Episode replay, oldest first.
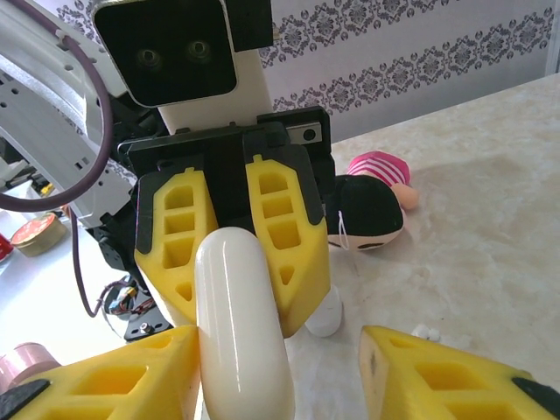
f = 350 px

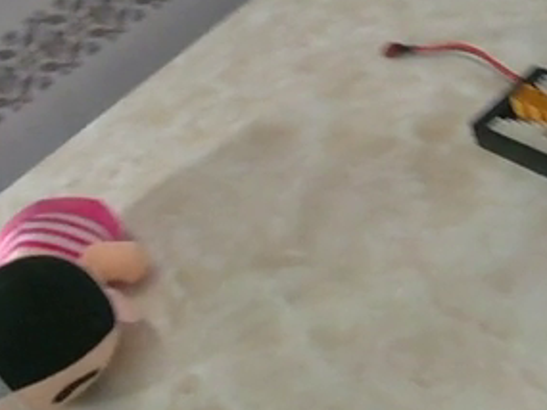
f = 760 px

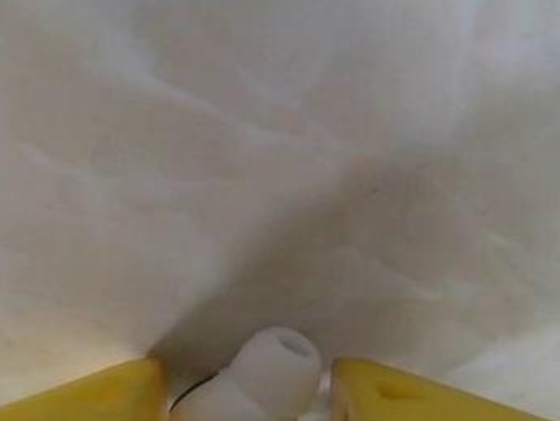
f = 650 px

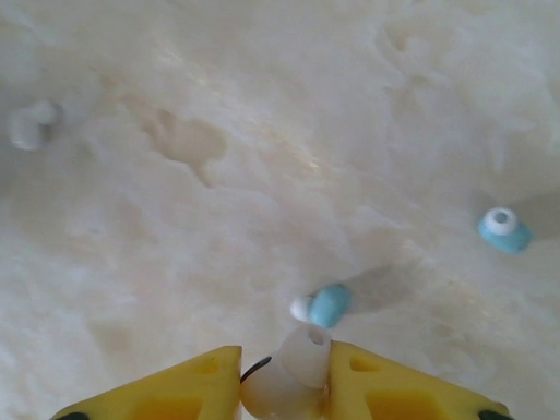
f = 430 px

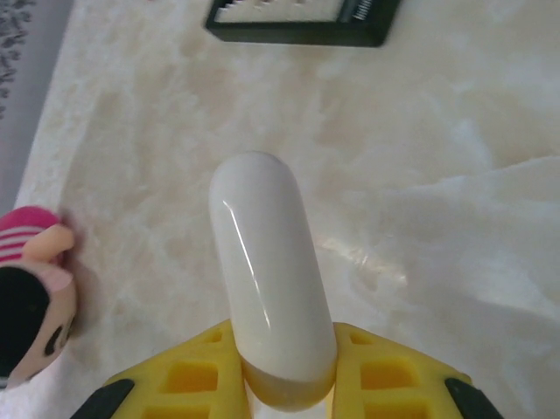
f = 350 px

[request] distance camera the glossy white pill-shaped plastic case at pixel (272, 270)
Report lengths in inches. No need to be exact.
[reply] about 3in
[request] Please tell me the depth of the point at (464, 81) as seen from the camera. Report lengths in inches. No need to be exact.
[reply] about 6in
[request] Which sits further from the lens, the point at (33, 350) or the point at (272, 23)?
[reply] the point at (33, 350)
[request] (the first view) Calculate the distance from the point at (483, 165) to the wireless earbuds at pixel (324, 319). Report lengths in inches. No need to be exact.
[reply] about 13in
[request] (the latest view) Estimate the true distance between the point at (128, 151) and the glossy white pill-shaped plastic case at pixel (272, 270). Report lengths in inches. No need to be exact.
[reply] about 12in
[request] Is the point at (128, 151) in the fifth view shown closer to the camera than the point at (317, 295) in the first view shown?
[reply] no
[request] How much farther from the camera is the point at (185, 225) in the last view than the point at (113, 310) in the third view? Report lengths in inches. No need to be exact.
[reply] 7in
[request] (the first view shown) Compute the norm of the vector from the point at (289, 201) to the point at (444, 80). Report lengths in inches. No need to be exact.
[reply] about 27in
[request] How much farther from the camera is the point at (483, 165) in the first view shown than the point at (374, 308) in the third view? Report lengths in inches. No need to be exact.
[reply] 16in
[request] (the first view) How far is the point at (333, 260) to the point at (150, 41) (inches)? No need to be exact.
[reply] about 15in
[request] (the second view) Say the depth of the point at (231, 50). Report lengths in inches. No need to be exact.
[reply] about 29in
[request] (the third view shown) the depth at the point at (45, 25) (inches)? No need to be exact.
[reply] about 2in
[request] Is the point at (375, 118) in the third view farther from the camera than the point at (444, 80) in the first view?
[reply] no
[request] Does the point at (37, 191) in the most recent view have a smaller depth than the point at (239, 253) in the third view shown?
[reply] no
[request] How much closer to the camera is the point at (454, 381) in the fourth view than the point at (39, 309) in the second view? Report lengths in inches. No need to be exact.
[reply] 9in
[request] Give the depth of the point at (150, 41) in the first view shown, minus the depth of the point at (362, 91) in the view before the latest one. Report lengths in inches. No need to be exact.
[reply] -3in
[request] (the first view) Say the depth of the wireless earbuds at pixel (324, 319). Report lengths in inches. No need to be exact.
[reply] about 15in
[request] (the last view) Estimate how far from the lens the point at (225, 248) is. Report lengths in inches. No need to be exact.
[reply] about 3in
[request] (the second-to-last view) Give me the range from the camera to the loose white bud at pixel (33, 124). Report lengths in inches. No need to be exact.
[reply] about 9in
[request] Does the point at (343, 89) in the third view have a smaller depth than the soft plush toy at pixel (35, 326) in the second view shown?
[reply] yes
